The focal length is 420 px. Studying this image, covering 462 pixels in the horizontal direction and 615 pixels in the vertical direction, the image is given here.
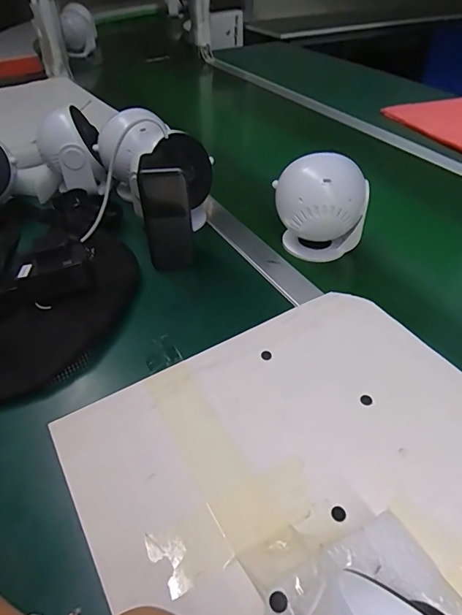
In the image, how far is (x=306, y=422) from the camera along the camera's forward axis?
0.368 metres

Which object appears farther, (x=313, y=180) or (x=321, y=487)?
(x=313, y=180)

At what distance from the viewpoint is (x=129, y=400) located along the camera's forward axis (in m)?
0.386

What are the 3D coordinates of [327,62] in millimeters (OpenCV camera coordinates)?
(315, -798, 1368)

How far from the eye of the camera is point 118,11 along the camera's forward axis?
2.107m

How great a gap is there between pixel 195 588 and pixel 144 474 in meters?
0.090

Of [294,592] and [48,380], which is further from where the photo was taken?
[48,380]

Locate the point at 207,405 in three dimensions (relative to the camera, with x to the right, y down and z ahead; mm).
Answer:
(-21, 89, 382)

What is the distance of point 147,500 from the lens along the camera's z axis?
319mm

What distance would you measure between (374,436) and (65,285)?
1.170ft

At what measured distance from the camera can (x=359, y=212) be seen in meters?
0.510

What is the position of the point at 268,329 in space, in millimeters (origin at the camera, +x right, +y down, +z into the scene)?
(40, 24, 448)

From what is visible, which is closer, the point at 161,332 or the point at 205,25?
the point at 161,332

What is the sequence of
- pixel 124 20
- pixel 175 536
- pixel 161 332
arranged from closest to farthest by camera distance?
pixel 175 536, pixel 161 332, pixel 124 20

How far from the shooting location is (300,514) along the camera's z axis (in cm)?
30.7

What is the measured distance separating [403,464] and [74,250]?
400mm

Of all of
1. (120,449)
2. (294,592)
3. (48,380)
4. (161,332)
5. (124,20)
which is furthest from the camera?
(124,20)

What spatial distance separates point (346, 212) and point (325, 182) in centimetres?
4.6

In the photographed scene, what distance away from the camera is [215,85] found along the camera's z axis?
1389 mm

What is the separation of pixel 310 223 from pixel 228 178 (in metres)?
1.147

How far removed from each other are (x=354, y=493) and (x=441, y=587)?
8.5cm

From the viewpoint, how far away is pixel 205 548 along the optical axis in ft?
0.956

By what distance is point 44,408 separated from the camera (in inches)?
15.21
